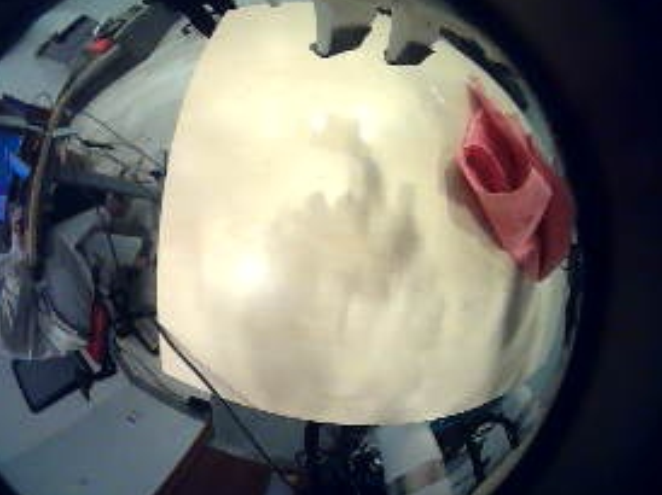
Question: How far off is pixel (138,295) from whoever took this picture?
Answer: 75.8 centimetres

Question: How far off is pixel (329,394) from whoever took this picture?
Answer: 18.4 centimetres

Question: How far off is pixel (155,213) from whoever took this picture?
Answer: 78.6 centimetres

